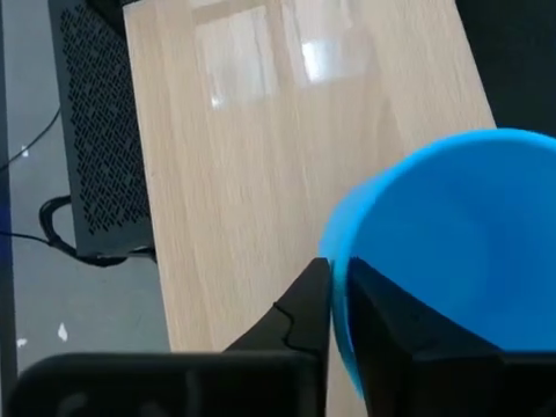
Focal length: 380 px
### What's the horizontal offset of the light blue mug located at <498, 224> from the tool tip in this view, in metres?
Right: 0.060 metres.

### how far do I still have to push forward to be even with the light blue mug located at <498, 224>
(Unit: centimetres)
Approx. 2.8 centimetres.

